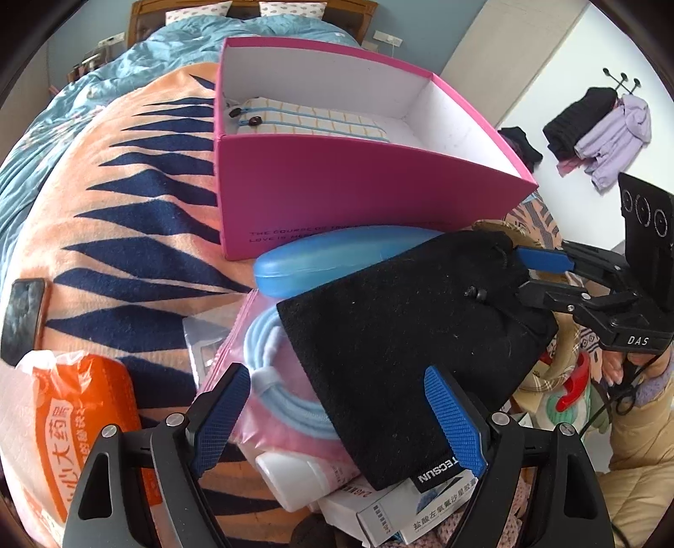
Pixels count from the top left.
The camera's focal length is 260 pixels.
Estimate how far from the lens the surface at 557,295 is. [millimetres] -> Around 120 mm.
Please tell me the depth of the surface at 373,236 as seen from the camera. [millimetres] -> Around 159 mm.
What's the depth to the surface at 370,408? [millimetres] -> Around 104 mm.
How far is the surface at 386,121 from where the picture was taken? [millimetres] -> Around 329 mm.
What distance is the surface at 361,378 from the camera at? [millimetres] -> Around 110 mm.
